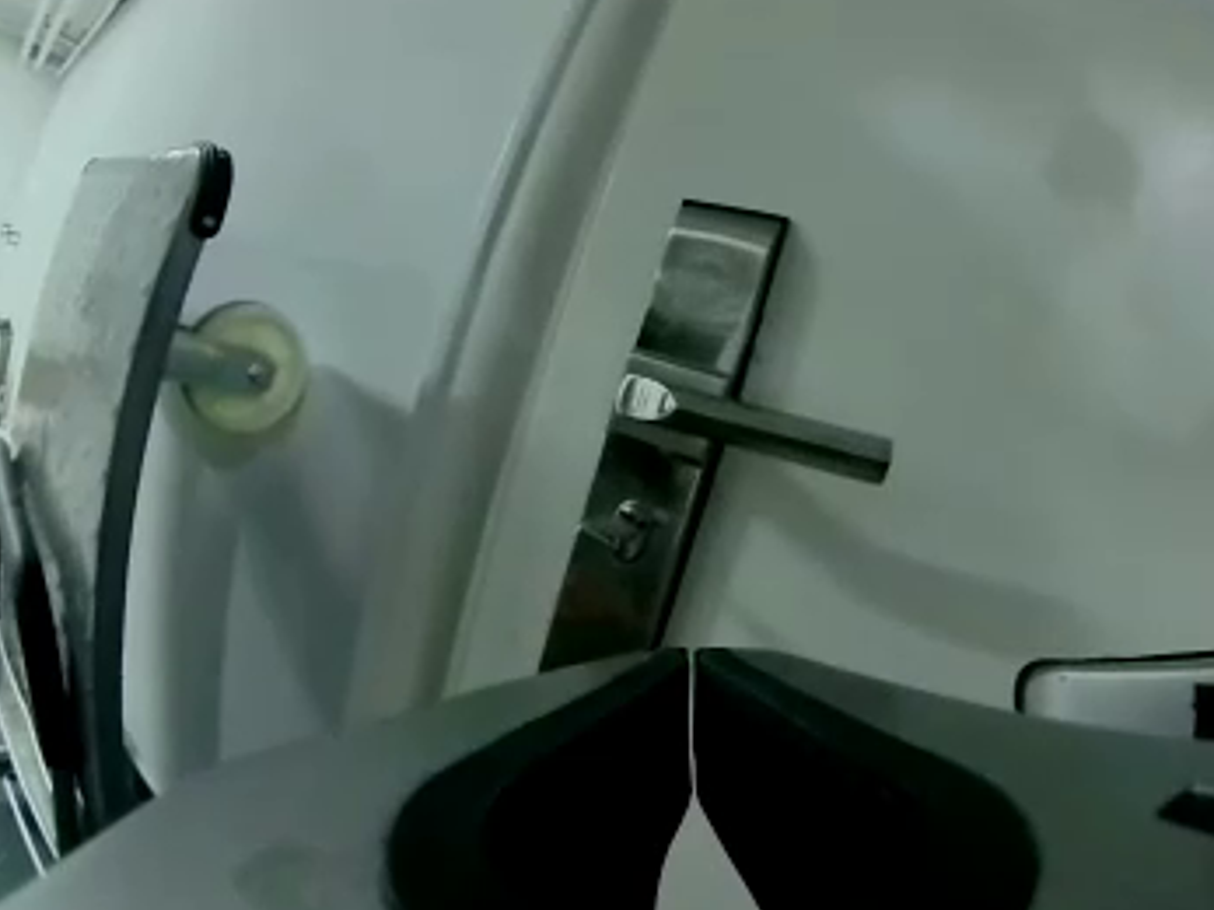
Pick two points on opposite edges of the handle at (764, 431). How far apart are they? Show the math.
Physical span ≈ 12.9 cm
Edge pixels: (617, 394), (891, 464)
Span in the image = √((891 - 617)² + (464 - 394)²) = 283 px
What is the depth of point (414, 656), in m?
0.354
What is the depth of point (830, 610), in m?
0.270
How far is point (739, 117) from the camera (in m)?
0.323
